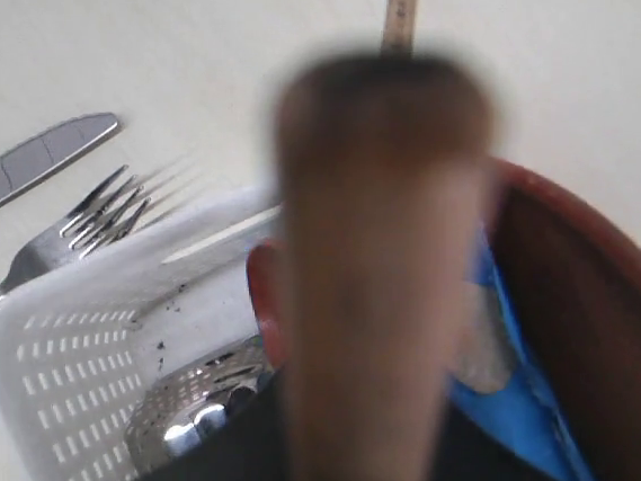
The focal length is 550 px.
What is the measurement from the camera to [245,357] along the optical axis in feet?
0.58

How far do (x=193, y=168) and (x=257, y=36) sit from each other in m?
0.07

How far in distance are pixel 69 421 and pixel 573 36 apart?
250mm

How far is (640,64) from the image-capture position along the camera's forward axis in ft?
0.82

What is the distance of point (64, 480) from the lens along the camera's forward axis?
14.4 centimetres

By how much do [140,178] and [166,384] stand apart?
96 mm

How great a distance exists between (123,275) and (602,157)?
207 mm

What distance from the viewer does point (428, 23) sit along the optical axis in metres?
0.25

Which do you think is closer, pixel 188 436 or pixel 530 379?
pixel 530 379

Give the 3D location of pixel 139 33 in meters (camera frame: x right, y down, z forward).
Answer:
(-0.078, -0.090, 0.242)

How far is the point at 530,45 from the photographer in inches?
9.76

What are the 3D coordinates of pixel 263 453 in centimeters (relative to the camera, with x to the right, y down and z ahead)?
(-0.7, 2.6, 6.9)

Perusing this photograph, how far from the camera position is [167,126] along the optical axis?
0.24 meters

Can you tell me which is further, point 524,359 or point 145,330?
point 145,330

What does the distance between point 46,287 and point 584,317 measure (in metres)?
0.13

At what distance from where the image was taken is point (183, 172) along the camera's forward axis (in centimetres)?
23.8

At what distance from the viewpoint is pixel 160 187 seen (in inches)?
9.34

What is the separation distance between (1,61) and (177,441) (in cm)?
17.7

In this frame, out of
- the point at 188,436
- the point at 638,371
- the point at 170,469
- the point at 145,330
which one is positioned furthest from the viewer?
the point at 145,330

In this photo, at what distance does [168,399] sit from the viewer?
178mm

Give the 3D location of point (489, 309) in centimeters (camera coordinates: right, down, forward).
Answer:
(4.0, 1.6, 13.2)

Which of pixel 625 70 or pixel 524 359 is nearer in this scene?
pixel 524 359

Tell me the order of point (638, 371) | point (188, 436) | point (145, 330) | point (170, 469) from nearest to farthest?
point (170, 469), point (638, 371), point (188, 436), point (145, 330)
